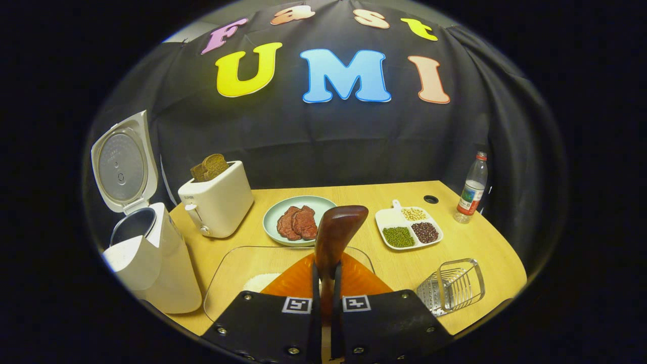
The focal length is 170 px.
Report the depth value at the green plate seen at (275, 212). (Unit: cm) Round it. roughly 45 cm
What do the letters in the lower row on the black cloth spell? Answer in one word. UMI
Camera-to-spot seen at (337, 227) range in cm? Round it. roughly 9 cm
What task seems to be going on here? The gripper seems to be doing a food preparation task, holding something with a brown handle above the table.
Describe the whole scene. A gripper is working over a light wooden table set with kitchen items and food. There is a white toaster with bread in it, an open white appliance, a pale green plate of reddish-brown meat slices, a white divided dish of beans or grains, a wire basket and a clear bottle. Behind the table hangs a black cloth with colourful letters on it.
